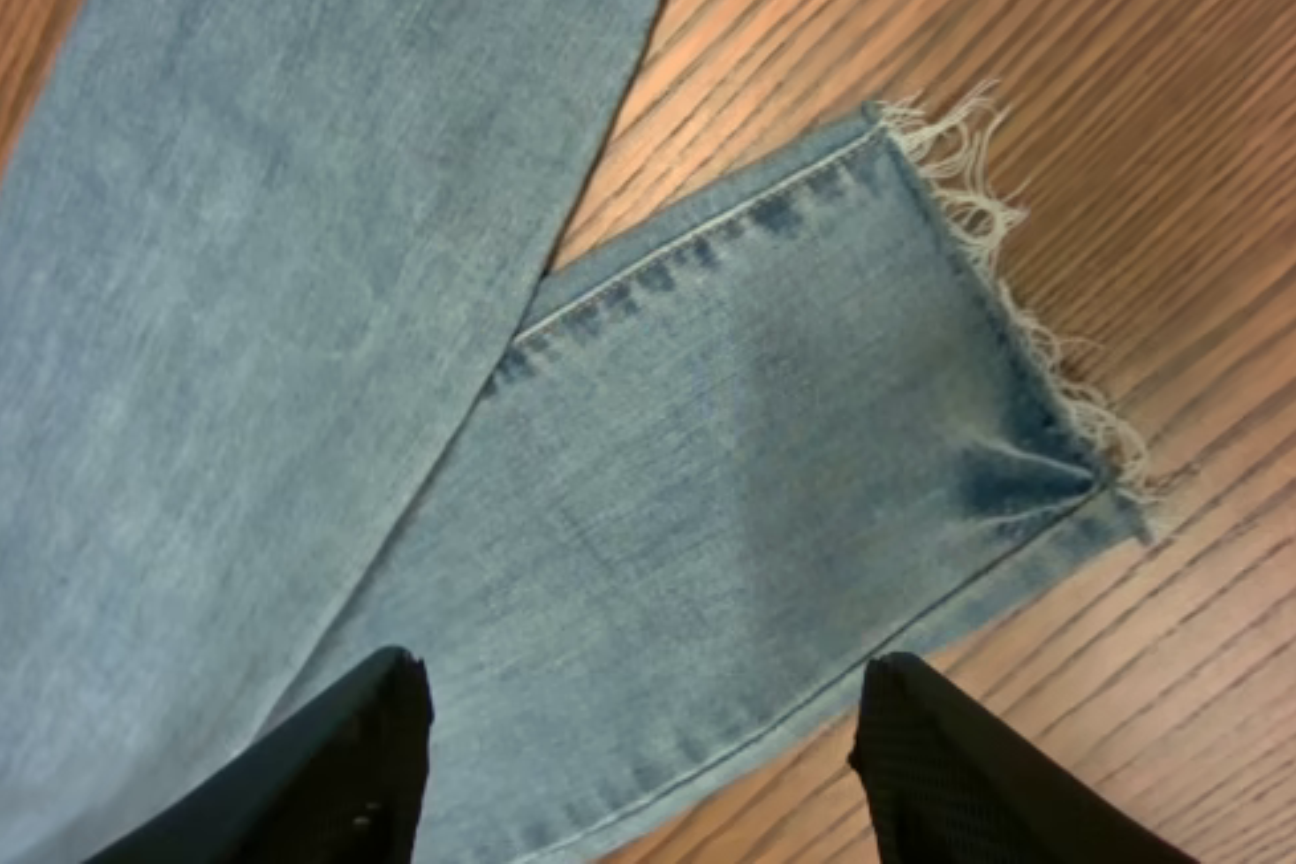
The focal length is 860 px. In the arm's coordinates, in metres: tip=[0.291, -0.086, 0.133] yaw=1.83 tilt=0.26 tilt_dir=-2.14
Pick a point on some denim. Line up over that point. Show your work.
Denim: at (677, 465)
Where the gripper would land: (740, 391)
Error right in the picture ≈ -0.017 m
Error up in the picture ≈ -0.021 m
Picture right, in the arm's axes = (cos(yaw), sin(yaw)) = (cos(1.83), sin(1.83)) = (-0.256, 0.967)
Picture up, in the arm's axes = (-sin(yaw), cos(yaw)) = (-0.967, -0.256)
Move = error right × picture right + error up × picture up = -0.017 × (-0.256, 0.967) + (-0.021) × (-0.967, -0.256) = (0.025, -0.011) m
Goal = tip + move = (0.291, -0.086) + (0.025, -0.011) = (0.316, -0.097) m
Distance to move = √(0.025² + (-0.011)²) = 0.027 m
Lined up already (within 0.02 m)? 0.027 ≥ 0.02, so no
